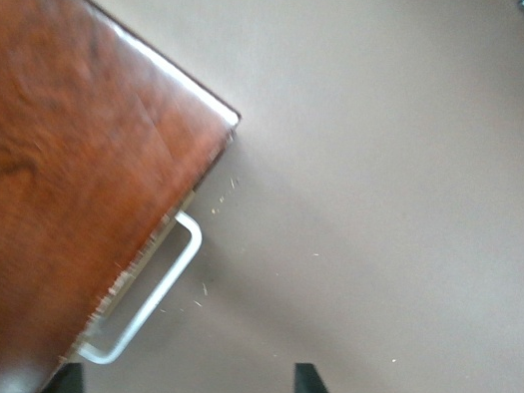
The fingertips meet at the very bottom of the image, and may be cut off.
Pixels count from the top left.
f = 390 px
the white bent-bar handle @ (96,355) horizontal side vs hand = left
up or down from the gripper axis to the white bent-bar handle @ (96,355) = down
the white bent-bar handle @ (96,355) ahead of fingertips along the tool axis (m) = 0.22
